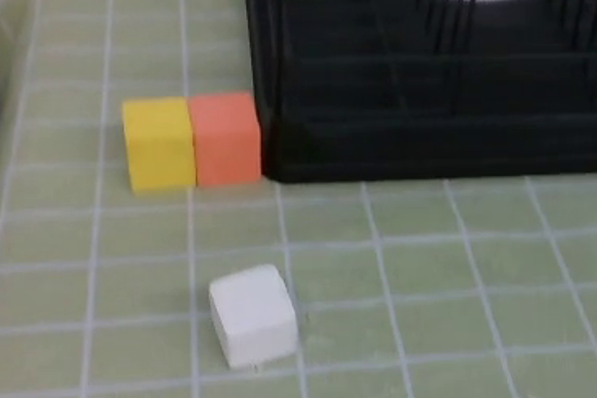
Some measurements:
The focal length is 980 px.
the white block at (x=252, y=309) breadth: 3.5 centimetres
